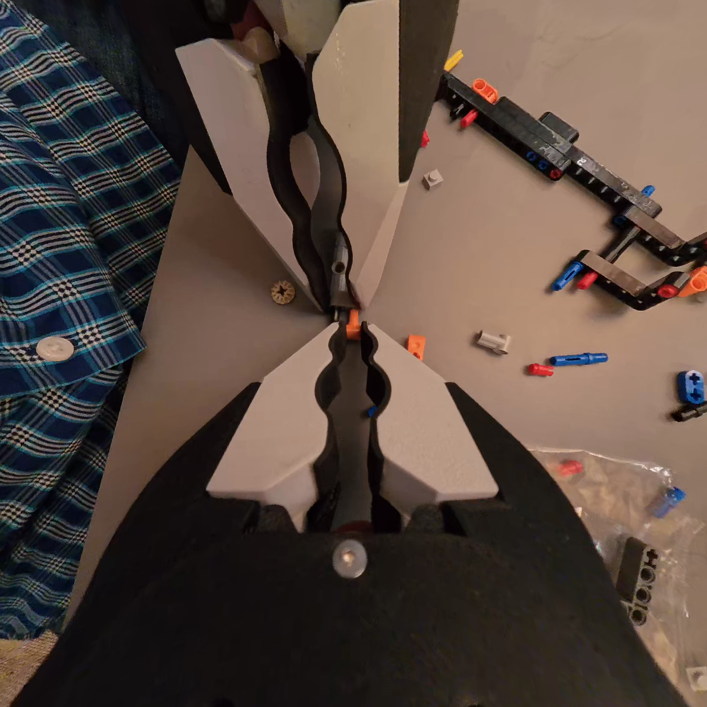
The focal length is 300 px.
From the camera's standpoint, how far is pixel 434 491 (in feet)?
0.209

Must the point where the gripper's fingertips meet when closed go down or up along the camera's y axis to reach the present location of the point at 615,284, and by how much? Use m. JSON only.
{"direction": "up", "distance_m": 0.018}

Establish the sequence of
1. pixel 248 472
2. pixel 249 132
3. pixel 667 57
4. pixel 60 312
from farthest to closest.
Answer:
pixel 667 57 → pixel 60 312 → pixel 249 132 → pixel 248 472

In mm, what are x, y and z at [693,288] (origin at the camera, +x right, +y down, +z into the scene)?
(160, -31, 140)

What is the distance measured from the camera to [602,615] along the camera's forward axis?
47mm

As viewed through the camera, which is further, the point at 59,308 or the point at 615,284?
the point at 615,284

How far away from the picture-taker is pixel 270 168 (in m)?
0.105

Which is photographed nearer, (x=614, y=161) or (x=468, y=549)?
(x=468, y=549)

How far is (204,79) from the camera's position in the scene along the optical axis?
0.090m

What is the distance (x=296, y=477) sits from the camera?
67 millimetres

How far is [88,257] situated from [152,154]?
0.355ft

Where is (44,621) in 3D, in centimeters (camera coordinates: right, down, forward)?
(-19.2, 16.6, 18.4)

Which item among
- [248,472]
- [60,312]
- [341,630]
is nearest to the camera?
[341,630]

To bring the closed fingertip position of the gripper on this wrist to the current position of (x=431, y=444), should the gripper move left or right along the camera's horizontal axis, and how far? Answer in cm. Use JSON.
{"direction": "right", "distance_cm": 1.9}

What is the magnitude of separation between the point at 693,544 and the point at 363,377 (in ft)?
0.533

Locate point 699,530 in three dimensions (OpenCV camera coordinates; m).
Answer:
(0.153, 0.078, 0.131)

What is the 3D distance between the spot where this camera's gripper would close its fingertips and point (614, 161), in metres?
0.166

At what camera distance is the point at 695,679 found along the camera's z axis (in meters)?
0.123

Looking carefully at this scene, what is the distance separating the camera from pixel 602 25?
0.566ft

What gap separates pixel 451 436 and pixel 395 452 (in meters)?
0.016

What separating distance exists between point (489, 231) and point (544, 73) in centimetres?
10.4

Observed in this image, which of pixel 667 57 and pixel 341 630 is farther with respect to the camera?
pixel 667 57

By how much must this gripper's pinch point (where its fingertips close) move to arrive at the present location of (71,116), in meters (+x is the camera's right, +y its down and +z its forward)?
(-0.163, -0.122, 0.019)

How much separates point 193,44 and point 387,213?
2.87 inches

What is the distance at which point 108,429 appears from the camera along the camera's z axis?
7.04 inches

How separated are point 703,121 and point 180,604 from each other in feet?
0.958

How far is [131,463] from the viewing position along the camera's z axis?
153mm
